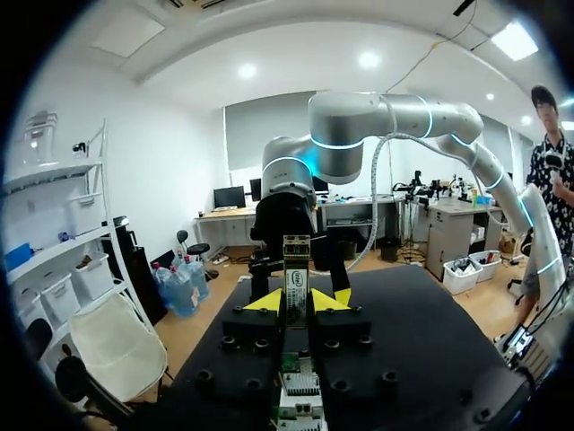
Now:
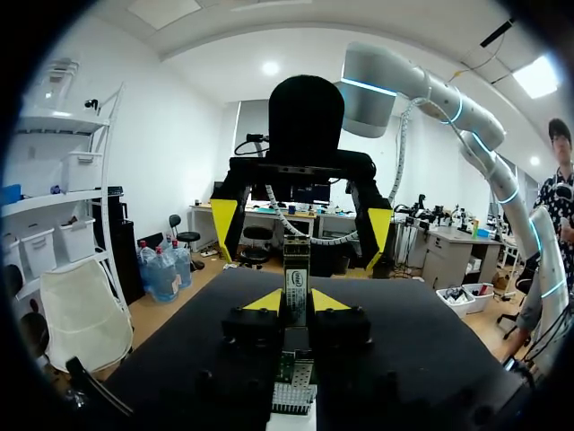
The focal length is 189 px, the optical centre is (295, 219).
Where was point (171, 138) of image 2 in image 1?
[164, 158]
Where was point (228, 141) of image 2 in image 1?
[219, 145]
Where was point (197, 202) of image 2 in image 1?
[201, 213]
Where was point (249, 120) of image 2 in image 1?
[238, 121]
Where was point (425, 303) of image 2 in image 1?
[421, 289]
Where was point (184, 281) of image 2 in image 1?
[202, 292]
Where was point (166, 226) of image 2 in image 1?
[175, 243]
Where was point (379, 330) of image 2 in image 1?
[377, 320]
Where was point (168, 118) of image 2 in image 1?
[156, 140]
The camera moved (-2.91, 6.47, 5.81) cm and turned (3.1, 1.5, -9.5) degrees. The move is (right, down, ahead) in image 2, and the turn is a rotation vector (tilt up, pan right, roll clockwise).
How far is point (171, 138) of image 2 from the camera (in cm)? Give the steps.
In image 1: (164, 158)
Lens distortion: too large to triangulate
Depth ≈ 187.9 cm
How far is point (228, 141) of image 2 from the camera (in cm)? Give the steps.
In image 1: (219, 145)
Lens distortion: too large to triangulate
Depth ≈ 301.5 cm
